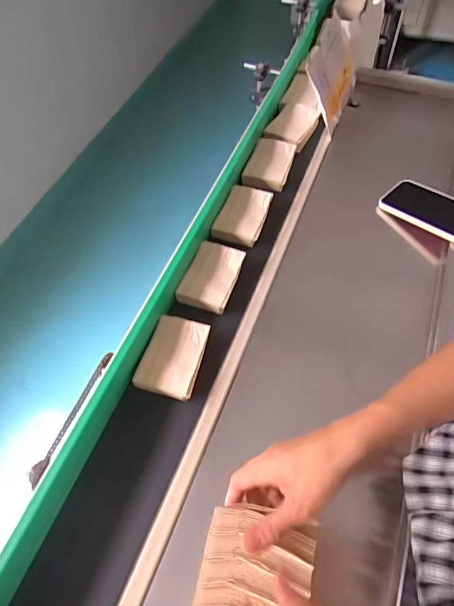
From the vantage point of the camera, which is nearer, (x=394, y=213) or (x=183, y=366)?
(x=183, y=366)

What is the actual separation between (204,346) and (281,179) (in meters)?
0.349

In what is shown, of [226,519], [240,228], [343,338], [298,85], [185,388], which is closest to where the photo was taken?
[226,519]

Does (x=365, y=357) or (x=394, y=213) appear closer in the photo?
(x=394, y=213)

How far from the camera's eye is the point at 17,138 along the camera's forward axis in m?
2.133

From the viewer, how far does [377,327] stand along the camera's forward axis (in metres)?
1.136

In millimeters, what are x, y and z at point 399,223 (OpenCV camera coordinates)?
(288, -133, 695)

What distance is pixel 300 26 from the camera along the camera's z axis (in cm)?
115.4

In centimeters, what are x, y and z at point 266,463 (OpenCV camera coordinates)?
(3.8, 15.8, 39.5)

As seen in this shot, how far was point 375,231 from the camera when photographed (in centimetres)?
97.9

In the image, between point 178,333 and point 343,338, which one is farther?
point 343,338

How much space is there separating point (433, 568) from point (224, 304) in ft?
1.202

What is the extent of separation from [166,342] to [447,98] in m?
0.799

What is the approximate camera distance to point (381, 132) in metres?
0.863

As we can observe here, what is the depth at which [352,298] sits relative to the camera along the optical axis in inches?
43.49

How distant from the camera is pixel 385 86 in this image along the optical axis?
904 mm

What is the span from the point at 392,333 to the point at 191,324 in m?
0.772

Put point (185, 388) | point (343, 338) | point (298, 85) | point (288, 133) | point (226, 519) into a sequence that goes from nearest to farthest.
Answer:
1. point (226, 519)
2. point (185, 388)
3. point (288, 133)
4. point (298, 85)
5. point (343, 338)

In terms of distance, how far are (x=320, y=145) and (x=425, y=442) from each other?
616 millimetres

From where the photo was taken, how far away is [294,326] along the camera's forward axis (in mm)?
1154

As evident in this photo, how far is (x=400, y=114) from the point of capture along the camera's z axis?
88.0 cm

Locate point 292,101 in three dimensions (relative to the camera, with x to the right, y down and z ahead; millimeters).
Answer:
(134, -413, 852)

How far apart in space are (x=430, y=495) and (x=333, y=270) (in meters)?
0.721
